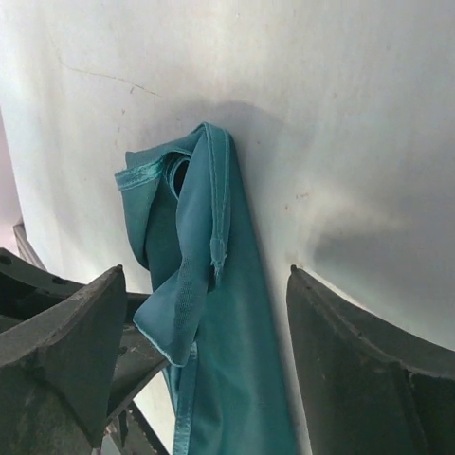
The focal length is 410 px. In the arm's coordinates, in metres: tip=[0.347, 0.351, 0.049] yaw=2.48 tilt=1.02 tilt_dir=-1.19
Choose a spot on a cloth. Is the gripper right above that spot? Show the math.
Cloth: at (232, 395)
Where the gripper would land: (274, 247)
Offset right in the image ≈ -0.007 m
Offset up in the image ≈ -0.081 m
Image right, in the arm's axes = (cos(yaw), sin(yaw)) = (cos(2.48), sin(2.48)) = (-0.789, 0.614)
Image up, in the arm's axes = (-sin(yaw), cos(yaw)) = (-0.614, -0.789)
Move = offset right × image right + offset up × image up = -0.007 × (-0.789, 0.614) + (-0.081) × (-0.614, -0.789) = (0.055, 0.060) m
Goal = tip + move = (0.347, 0.351) + (0.055, 0.060) = (0.402, 0.411) m
Distance to move = √(0.055² + 0.060²) = 0.081 m
Lined up (within 0.02 m)? 0.081 ≥ 0.02, so no
